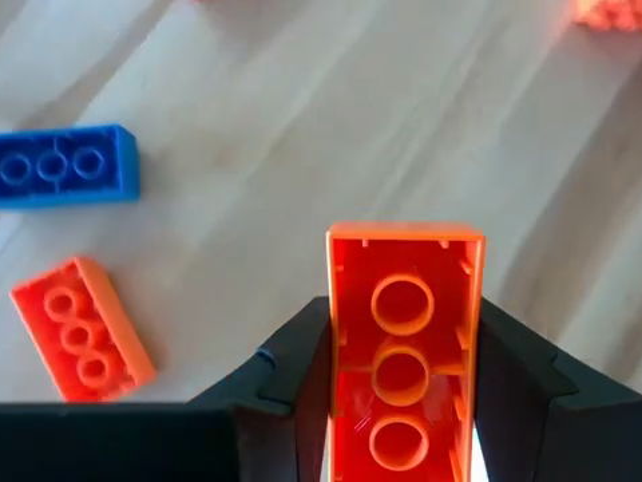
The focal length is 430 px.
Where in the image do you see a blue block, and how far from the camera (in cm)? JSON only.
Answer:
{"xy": [54, 165], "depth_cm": 20.8}

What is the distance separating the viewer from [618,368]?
0.673ft

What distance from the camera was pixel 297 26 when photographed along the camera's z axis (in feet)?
0.74

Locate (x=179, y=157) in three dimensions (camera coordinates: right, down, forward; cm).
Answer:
(-6.9, -4.1, 21.9)

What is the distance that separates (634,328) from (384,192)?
146 millimetres

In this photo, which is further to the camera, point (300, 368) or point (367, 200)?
point (367, 200)

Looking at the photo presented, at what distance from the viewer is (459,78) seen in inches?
8.63

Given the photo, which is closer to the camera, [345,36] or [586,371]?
[586,371]

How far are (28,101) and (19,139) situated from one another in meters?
0.03

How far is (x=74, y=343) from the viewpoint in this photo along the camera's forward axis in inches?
7.76

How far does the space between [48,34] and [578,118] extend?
0.27 m

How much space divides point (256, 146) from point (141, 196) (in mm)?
61

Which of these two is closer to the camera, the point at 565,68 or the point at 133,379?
the point at 133,379

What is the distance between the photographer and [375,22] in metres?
0.23

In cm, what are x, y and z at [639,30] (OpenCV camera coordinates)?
(17.9, -11.9, 22.7)

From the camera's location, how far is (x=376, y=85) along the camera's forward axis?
220mm

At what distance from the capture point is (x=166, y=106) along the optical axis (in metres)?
0.22

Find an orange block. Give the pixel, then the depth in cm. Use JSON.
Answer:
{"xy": [80, 346], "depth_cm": 19.7}

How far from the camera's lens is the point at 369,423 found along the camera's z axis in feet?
0.31
